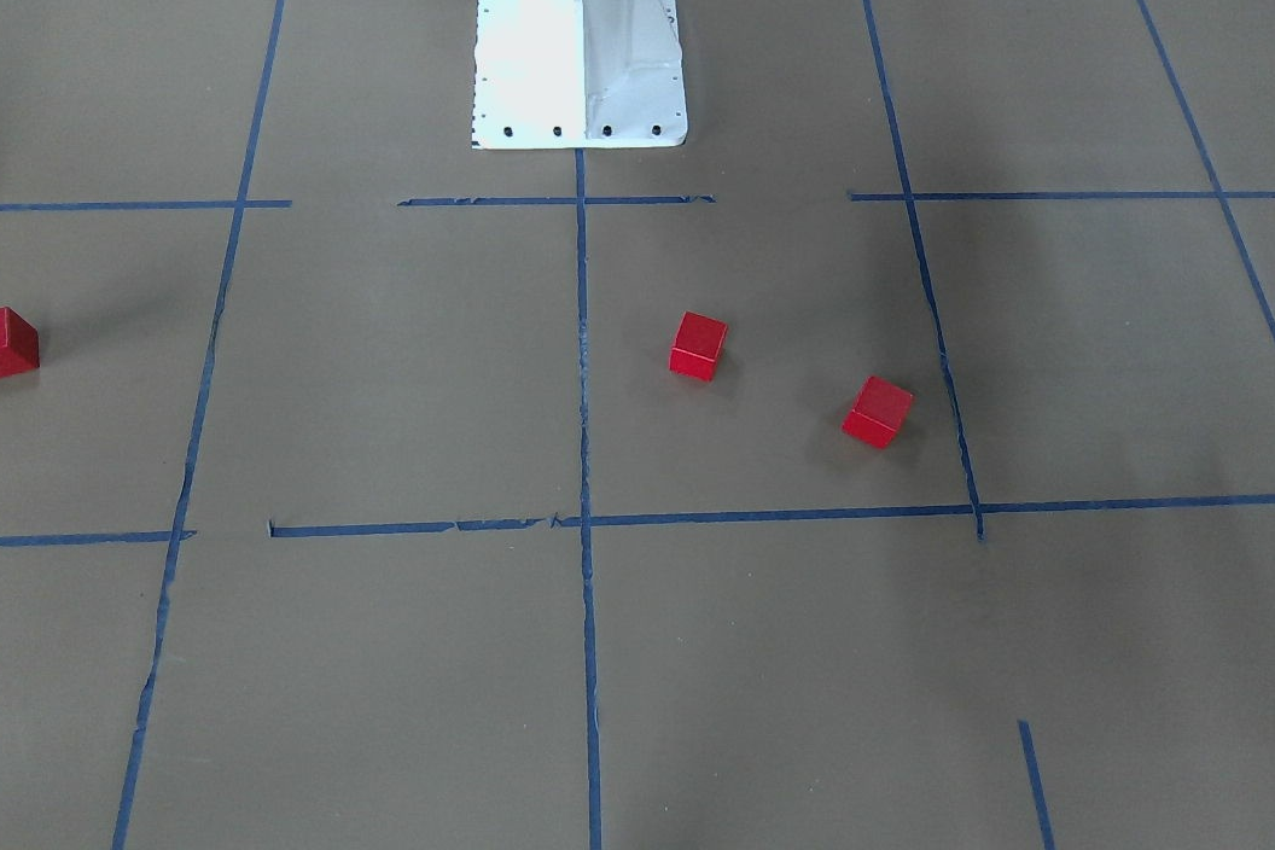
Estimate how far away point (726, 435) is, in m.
0.877
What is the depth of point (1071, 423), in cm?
89.5
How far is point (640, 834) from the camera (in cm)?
72.3
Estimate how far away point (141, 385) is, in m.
0.875
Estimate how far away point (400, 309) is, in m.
0.924
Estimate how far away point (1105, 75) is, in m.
1.122
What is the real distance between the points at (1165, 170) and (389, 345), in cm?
98.1
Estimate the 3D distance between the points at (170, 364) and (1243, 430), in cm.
115.5
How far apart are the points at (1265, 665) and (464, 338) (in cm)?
86.9
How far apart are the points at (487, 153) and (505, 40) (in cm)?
14.8
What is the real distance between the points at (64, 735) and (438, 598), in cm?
33.7
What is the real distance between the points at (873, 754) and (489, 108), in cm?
83.7
